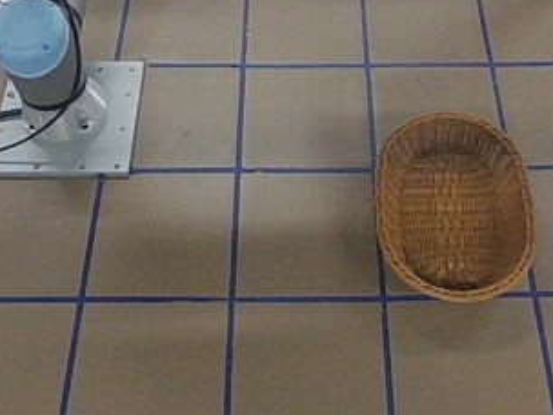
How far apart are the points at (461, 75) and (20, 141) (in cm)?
82.5
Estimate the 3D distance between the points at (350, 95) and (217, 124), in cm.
25.6
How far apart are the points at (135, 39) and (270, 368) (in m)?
0.723
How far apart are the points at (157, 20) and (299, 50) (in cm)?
29.8
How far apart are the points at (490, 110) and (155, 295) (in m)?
0.691
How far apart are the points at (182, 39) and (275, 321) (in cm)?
62.1
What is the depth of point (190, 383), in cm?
100.1
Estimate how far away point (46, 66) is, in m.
1.038
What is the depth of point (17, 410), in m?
0.980
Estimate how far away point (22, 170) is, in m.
1.179
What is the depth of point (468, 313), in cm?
104.7
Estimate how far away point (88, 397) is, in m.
0.989
